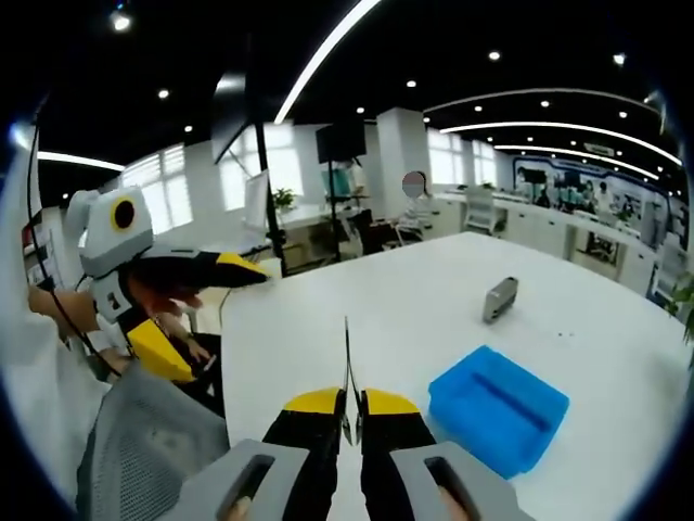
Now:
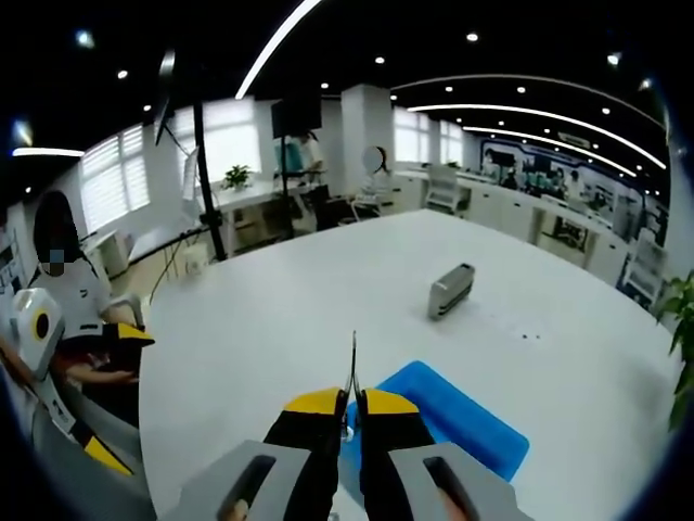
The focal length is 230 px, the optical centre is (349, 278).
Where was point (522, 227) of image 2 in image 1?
[557, 245]
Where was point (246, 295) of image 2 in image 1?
[324, 305]
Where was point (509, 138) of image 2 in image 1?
[538, 154]
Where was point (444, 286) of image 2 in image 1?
[496, 294]
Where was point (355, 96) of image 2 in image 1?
[389, 119]
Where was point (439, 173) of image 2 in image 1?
[476, 194]
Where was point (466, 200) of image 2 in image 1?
[503, 221]
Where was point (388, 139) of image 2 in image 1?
[424, 162]
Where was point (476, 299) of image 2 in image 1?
[520, 306]
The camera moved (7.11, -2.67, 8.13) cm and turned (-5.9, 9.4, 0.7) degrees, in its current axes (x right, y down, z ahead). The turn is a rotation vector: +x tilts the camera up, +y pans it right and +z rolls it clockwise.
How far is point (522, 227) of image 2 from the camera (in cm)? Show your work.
In image 1: (557, 245)
Lens distortion: too large to triangulate
Estimated depth ≈ 186.4 cm
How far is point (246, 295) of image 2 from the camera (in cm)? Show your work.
In image 1: (324, 305)
Lens distortion: too large to triangulate
Estimated depth ≈ 45.6 cm
